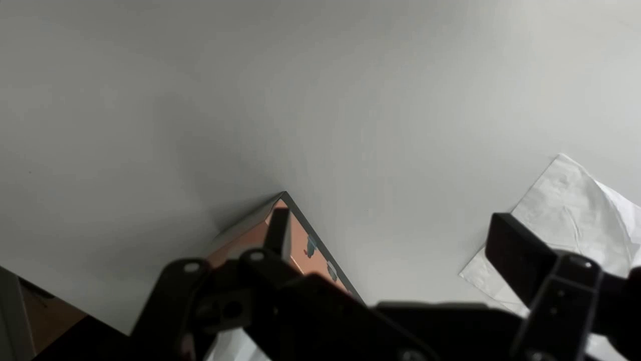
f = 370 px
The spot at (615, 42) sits 42 cm from the camera.
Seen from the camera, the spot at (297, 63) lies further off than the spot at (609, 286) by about 34 cm.
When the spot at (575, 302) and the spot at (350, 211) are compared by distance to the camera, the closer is the spot at (575, 302).
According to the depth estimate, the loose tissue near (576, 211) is 47 cm from the camera.
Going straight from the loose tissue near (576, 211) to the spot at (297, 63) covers 40 cm.
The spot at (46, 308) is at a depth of 144 cm.
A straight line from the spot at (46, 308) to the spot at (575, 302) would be 183 cm long.
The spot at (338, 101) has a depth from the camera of 46 cm.
